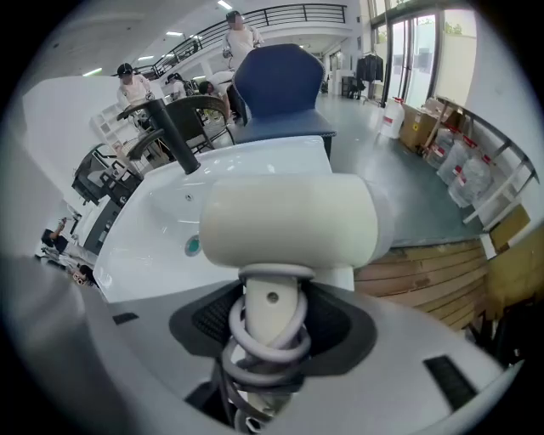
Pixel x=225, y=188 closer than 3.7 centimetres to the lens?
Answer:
no
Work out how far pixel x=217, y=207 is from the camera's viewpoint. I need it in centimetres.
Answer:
8.4 centimetres
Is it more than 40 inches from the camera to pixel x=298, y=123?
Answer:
no
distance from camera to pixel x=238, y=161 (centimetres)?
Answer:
24.8 centimetres
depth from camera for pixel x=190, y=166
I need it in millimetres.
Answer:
260 millimetres
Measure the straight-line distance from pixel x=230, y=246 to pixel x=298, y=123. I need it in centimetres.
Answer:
56.7 centimetres
